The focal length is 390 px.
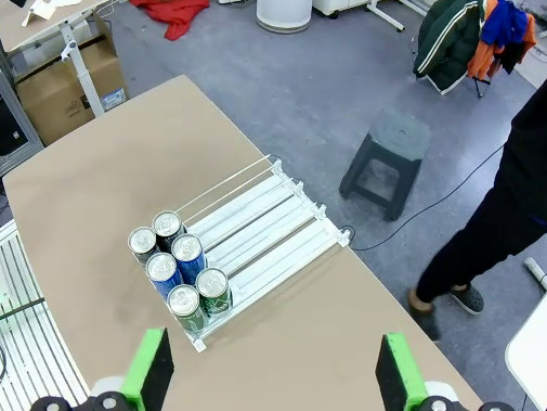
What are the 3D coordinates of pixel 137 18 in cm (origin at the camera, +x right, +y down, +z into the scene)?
(-105.9, -148.3, 270.9)

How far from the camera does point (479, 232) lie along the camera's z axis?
3.563ft

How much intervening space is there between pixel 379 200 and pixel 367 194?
65 mm

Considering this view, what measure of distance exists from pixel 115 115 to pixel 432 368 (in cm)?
98.4

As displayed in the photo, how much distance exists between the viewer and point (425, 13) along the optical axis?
9.445 feet

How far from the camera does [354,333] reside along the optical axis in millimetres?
709

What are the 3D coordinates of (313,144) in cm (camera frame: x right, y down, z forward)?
(21.8, -33.2, 210.6)

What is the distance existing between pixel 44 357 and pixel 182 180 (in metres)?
0.55

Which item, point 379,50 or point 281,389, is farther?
point 379,50

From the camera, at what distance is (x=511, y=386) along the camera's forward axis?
4.844 feet

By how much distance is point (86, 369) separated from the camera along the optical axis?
65.0 centimetres

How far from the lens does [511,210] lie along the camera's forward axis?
0.93 metres

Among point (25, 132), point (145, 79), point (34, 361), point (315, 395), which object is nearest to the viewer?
point (315, 395)

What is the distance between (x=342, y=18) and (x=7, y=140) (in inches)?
96.73

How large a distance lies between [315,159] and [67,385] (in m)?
1.62

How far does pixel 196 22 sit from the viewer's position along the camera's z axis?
265.5 centimetres

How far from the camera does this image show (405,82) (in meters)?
2.42

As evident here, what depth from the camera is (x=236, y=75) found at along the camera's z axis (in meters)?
2.35

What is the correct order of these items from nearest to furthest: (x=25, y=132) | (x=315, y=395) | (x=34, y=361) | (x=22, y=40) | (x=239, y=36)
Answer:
(x=315, y=395) → (x=34, y=361) → (x=22, y=40) → (x=25, y=132) → (x=239, y=36)

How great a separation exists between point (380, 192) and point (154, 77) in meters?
1.56

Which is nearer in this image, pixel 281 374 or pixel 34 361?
pixel 281 374

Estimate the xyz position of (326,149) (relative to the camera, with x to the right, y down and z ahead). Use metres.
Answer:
(0.288, -0.307, 2.094)

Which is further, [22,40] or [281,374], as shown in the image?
[22,40]
